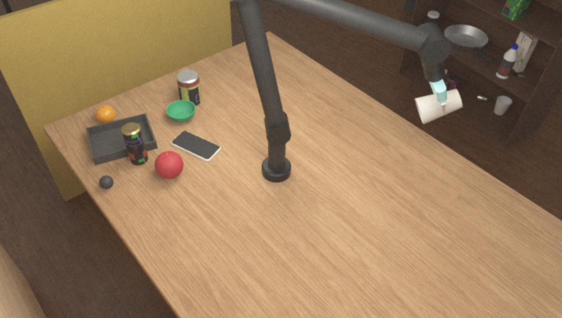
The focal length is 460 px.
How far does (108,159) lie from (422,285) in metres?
0.957

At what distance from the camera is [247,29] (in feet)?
3.299

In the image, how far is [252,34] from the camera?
1.011 meters

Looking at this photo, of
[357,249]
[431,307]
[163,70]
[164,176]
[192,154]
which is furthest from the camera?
[163,70]

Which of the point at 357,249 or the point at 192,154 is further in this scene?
the point at 192,154

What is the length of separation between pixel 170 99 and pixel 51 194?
3.128 feet

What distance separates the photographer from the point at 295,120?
155.1 centimetres

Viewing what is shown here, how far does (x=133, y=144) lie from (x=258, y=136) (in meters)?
0.392

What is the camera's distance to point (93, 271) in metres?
1.879

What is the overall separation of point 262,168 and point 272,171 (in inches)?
1.27

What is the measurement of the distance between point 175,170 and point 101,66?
2.624 ft

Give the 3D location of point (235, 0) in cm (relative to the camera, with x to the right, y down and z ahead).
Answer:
(-9.2, -32.4, 93.8)

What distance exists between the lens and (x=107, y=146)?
1.438m

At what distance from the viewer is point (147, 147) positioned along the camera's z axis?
142.2cm

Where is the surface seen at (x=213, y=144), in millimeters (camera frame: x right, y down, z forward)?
(-213, -44, 1447)

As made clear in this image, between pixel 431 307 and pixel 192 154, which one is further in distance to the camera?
pixel 192 154

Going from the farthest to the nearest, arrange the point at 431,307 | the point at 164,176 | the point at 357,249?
the point at 164,176 > the point at 357,249 > the point at 431,307

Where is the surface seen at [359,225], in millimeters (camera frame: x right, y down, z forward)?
(215, 182, 1254)

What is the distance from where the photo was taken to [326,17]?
3.203ft

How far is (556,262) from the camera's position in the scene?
1.190m

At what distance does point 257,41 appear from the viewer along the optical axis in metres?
1.025

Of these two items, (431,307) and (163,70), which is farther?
(163,70)

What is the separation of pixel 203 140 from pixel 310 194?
39.1 centimetres
